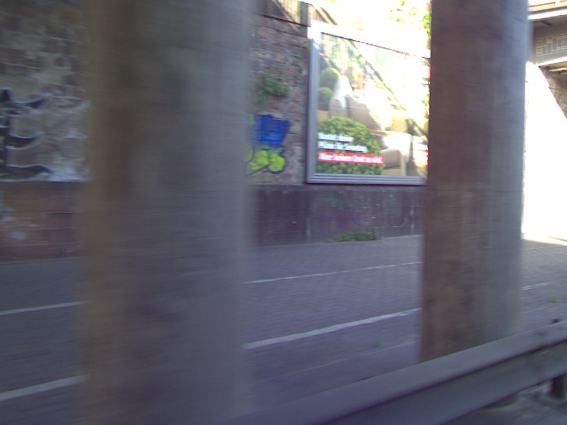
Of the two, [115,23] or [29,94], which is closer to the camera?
[115,23]

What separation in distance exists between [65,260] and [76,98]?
84.2 inches

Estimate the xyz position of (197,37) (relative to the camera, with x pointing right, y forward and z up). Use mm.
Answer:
(-305, 1991, 606)

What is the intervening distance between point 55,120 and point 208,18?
21.2 ft

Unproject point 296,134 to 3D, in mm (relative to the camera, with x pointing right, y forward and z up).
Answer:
(260, 9978, 1366)

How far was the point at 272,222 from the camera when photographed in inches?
380

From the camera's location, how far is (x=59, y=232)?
25.6ft

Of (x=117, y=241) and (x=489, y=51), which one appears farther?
(x=117, y=241)

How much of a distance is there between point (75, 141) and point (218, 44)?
6473mm

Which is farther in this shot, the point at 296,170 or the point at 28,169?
the point at 296,170

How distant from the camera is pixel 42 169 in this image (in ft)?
25.5

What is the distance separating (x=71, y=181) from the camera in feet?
26.0

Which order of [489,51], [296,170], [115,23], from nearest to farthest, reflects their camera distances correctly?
[115,23]
[489,51]
[296,170]

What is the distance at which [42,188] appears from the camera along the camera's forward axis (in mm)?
7668

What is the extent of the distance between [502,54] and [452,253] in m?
6.42

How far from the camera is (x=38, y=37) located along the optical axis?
7.62 meters

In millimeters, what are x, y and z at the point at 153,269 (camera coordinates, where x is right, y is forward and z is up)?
(-1632, 7256, -690)

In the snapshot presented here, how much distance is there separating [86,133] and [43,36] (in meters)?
1.35

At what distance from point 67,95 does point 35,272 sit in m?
2.41

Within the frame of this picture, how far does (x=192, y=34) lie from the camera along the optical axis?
1974mm

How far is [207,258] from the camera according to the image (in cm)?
812

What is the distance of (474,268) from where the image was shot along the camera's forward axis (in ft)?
24.8

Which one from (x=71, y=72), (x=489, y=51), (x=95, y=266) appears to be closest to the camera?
(x=489, y=51)
